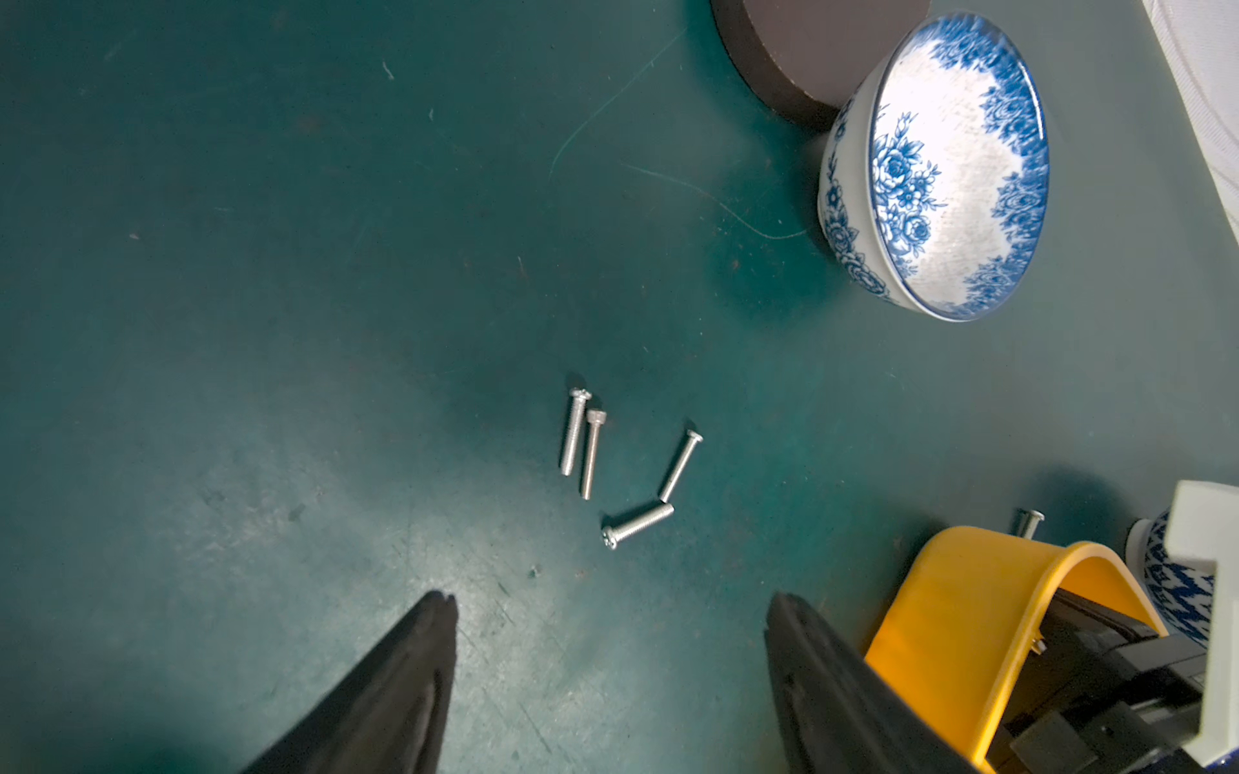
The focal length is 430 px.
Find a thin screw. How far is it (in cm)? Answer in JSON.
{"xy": [613, 533], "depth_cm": 18.1}
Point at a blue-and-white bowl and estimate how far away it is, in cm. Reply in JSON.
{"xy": [936, 162], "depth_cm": 22.2}
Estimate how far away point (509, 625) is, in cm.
17.1
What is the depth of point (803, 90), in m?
0.19
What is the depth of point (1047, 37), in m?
0.29
